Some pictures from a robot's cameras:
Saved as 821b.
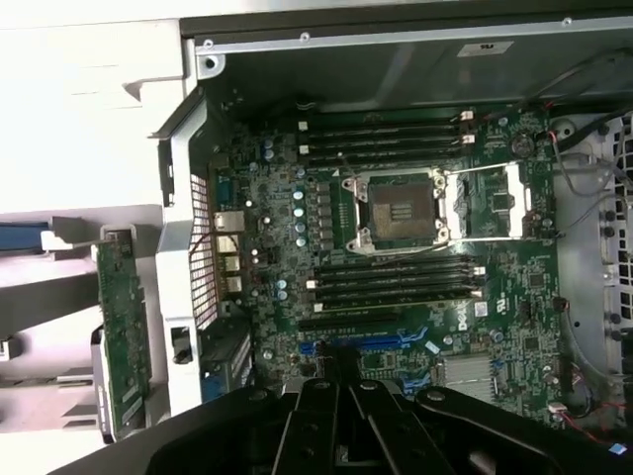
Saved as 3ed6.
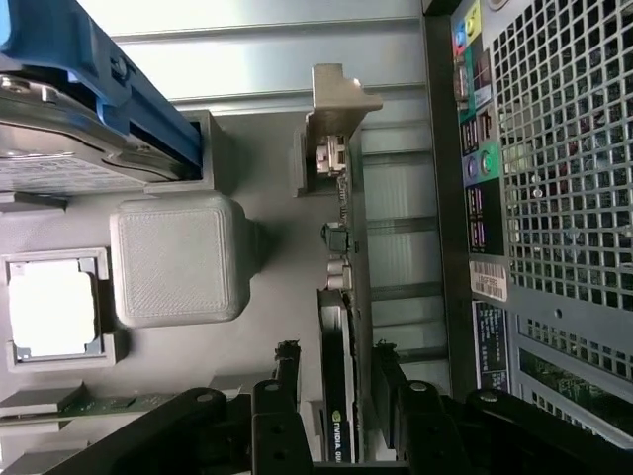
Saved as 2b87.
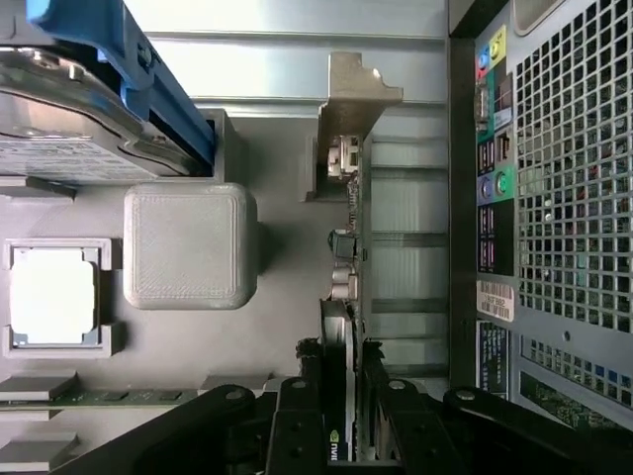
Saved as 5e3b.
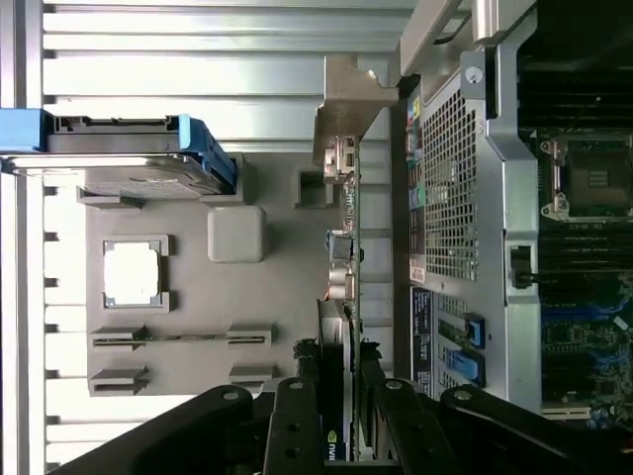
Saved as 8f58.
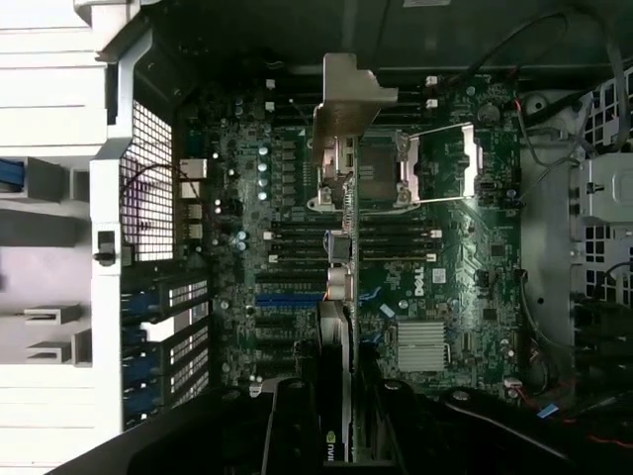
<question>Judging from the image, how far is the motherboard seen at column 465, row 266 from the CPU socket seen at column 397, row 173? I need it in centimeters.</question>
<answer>Close to 10.5 cm.</answer>
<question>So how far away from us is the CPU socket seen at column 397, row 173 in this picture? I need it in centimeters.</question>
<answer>Estimated at 35.4 cm.</answer>
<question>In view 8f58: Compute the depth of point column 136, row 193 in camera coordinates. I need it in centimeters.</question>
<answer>Its depth is about 26.7 cm.</answer>
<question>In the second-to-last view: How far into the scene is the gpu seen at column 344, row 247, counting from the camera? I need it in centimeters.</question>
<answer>It's 15.7 cm away.</answer>
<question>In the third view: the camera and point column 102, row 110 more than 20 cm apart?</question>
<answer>nope</answer>
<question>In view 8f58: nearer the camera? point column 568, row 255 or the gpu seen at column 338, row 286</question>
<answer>The gpu seen at column 338, row 286 is closest.</answer>
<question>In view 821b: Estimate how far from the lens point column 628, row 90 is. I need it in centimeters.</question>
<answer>Looks like 34.3 cm.</answer>
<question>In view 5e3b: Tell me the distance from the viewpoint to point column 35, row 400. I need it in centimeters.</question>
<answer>Point column 35, row 400 sits about 33.1 cm away.</answer>
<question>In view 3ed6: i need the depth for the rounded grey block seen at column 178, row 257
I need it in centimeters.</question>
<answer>8.4 cm or so.</answer>
